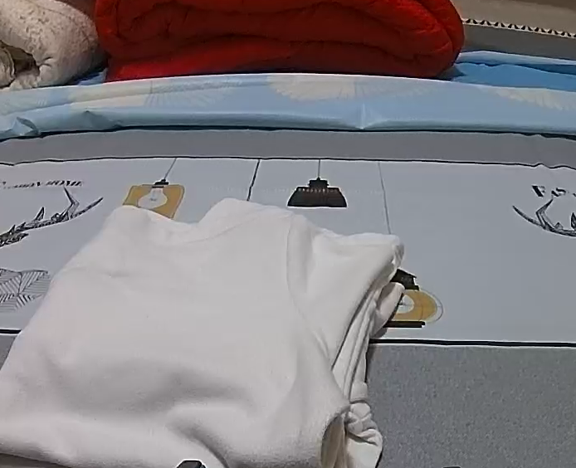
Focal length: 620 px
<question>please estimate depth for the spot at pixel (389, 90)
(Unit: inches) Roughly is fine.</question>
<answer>34</answer>
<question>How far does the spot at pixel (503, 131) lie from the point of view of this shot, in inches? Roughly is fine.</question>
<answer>31</answer>
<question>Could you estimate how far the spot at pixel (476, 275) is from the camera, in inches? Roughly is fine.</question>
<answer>20</answer>
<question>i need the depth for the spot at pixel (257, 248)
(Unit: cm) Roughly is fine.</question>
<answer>46</answer>
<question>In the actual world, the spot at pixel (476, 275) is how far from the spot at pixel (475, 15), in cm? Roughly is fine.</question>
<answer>106</answer>
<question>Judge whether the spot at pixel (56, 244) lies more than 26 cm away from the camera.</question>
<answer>yes</answer>
